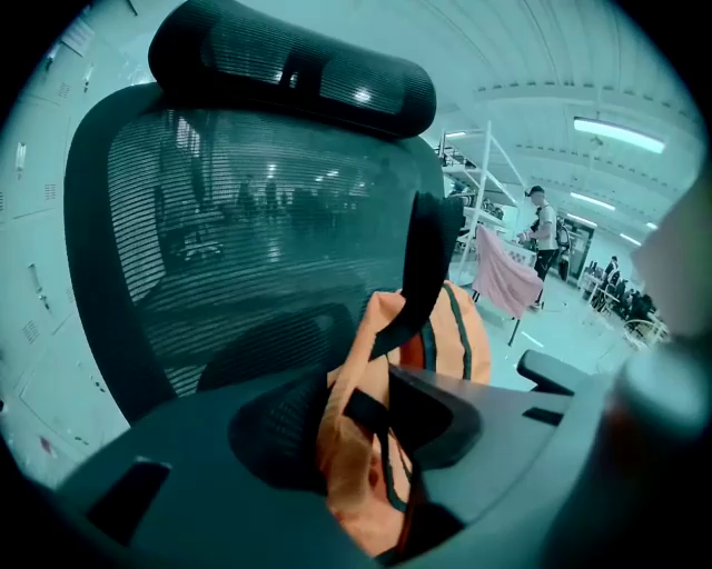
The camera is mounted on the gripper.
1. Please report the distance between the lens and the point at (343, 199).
7.5in
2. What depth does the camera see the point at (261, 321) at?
6.2in
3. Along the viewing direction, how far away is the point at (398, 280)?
9.8in
